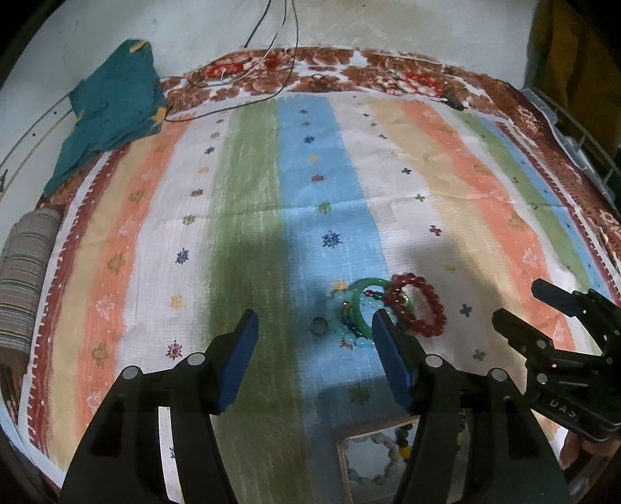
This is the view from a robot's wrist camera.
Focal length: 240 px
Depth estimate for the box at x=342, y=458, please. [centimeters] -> Around 11.8 centimeters.
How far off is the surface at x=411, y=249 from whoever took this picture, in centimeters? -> Estimated at 27.5 centimeters.
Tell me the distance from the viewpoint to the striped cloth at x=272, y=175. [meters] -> Around 0.345 meters.
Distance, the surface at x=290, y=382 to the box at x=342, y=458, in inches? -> Estimated: 3.6 inches.
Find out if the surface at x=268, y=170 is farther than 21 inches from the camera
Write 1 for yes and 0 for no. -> 0
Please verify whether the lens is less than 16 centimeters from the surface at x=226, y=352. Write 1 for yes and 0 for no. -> 1
